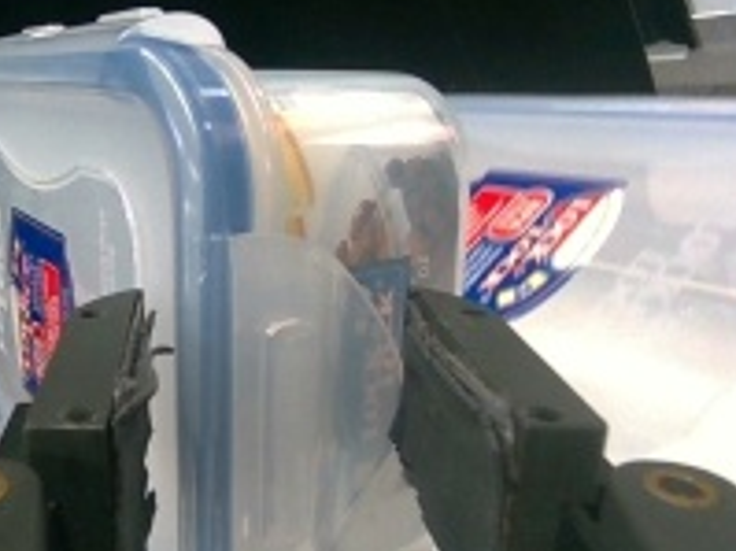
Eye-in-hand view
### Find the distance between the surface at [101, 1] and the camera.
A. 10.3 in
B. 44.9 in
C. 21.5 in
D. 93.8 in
B

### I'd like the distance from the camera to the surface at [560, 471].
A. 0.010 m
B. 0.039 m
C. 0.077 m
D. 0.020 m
C

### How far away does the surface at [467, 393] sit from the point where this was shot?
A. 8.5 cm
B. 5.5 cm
A

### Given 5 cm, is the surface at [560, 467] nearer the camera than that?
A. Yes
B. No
B

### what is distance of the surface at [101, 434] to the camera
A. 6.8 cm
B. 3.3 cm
A

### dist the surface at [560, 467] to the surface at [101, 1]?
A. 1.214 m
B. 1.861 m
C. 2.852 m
A

